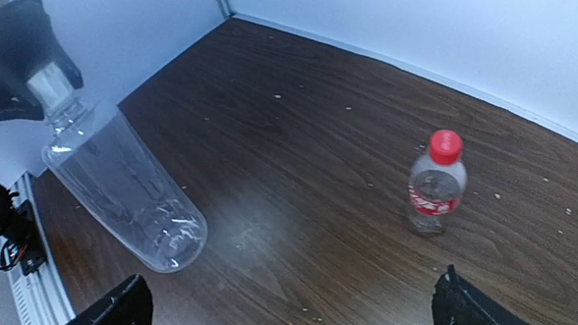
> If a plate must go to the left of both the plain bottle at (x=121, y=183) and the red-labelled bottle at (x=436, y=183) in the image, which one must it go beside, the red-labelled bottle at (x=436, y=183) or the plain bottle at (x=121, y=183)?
the plain bottle
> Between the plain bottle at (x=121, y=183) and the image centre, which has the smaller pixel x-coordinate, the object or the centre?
the object
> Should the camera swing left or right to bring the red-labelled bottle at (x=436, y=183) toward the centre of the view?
right
